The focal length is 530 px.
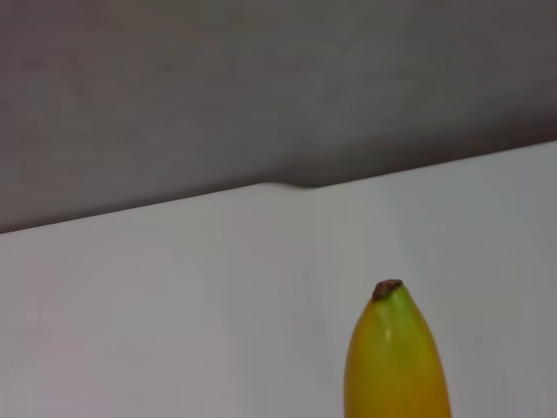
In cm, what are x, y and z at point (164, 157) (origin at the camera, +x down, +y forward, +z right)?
(-6.0, 58.3, -11.9)

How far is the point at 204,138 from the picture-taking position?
0.573 meters

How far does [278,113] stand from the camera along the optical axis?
565 millimetres

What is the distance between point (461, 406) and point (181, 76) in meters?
0.380

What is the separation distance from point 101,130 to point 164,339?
0.221 metres

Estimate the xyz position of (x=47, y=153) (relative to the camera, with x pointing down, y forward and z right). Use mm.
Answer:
(-60, 554, -233)

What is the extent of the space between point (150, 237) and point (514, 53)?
427mm

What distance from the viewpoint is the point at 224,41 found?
0.494 m

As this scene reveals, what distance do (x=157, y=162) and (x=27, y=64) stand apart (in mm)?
161

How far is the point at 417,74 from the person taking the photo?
551 millimetres

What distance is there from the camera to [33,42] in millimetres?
461

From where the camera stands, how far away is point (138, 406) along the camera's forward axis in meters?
0.441

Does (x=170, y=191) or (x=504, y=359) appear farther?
(x=170, y=191)

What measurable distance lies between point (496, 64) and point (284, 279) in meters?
0.315

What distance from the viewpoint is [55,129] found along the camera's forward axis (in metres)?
0.534

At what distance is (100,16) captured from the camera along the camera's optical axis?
1.499 ft

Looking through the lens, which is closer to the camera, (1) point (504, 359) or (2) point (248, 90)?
(1) point (504, 359)

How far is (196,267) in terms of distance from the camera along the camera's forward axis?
21.20 inches

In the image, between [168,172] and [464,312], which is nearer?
[464,312]

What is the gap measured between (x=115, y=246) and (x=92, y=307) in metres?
0.078

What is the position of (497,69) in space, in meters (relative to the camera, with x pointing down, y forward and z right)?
(-0.150, 0.563, 0.236)
